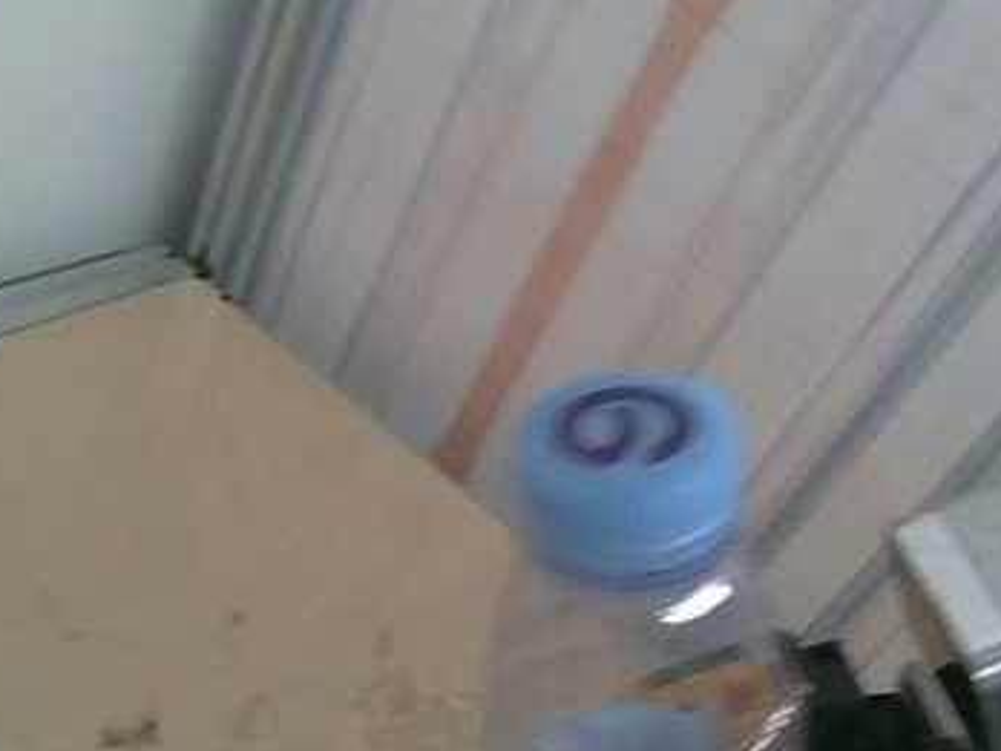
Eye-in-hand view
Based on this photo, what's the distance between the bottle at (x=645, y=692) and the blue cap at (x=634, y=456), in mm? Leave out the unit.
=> 39
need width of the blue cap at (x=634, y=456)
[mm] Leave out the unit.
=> 30
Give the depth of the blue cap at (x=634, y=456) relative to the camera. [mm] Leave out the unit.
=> 153
